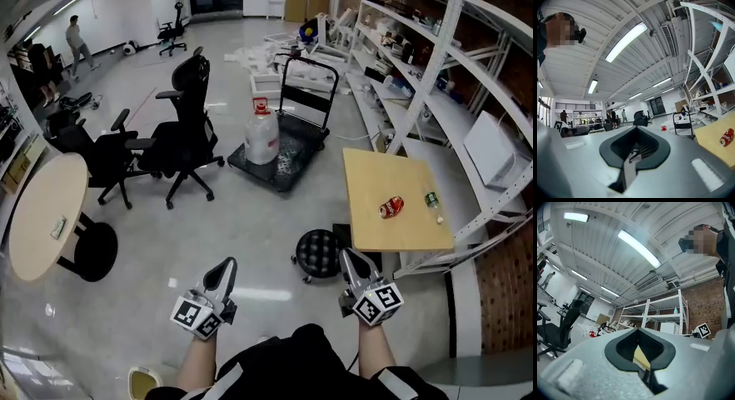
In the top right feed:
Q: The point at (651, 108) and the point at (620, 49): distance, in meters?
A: roughly 6.079 meters
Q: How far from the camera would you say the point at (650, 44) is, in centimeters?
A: It's 135.3 centimeters away.
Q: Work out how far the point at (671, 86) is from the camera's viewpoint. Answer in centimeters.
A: The point at (671, 86) sits about 490.9 centimeters away.
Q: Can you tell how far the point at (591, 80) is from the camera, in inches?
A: That's 89.1 inches.
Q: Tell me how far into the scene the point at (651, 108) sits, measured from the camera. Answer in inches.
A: 249.2 inches, roughly.
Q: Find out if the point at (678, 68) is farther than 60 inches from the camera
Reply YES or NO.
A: YES
